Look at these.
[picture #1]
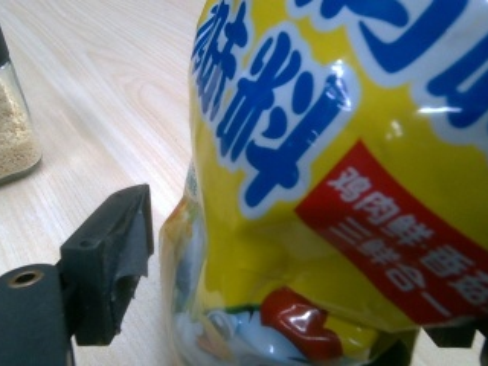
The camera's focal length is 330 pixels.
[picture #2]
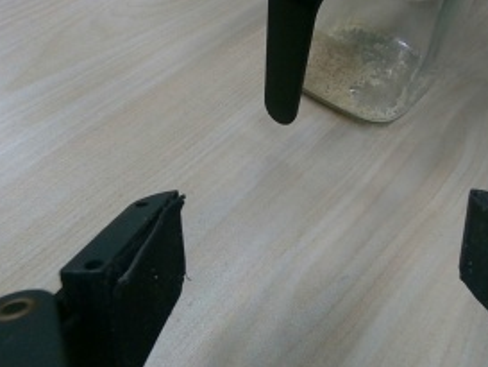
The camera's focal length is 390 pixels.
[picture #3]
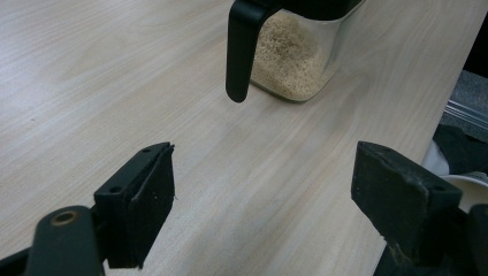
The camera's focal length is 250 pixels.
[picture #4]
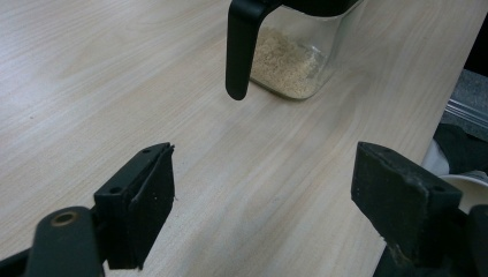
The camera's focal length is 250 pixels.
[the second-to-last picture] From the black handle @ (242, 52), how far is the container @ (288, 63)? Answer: about 43 millimeters
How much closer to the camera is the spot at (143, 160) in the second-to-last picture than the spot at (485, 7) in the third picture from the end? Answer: 151 millimeters
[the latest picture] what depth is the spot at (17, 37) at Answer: about 217 millimeters
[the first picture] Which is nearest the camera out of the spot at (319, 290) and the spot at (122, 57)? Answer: the spot at (319, 290)
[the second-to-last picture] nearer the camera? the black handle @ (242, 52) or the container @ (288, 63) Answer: the black handle
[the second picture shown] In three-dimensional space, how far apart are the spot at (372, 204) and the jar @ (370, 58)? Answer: about 96 millimeters
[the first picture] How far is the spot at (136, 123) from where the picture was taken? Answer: about 249 millimeters
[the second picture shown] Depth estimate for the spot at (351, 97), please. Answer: about 191 millimeters
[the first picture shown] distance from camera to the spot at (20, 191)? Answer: about 183 millimeters
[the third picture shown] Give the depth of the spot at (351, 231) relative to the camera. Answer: about 134 millimeters
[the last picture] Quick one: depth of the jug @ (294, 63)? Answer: about 211 millimeters
